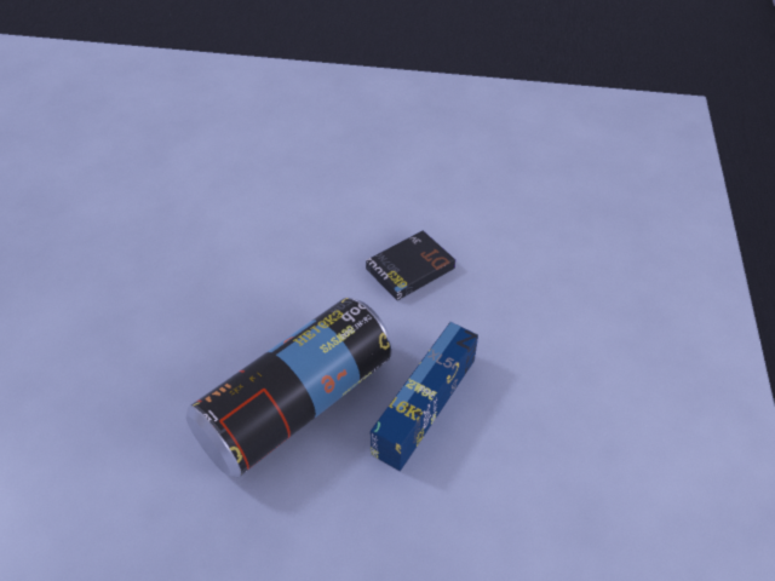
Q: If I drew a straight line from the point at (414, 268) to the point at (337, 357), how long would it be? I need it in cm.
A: Approx. 12.8 cm.
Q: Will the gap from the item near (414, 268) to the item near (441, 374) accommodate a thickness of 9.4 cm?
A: No.
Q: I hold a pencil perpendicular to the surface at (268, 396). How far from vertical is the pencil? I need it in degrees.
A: Approx. 25°.
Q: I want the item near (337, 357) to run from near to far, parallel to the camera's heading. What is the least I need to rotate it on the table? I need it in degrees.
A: Approx. 46°.
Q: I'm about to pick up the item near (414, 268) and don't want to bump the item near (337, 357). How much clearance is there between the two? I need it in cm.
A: Approx. 4.6 cm.
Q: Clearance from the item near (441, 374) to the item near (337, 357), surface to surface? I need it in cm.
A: Approx. 2.2 cm.
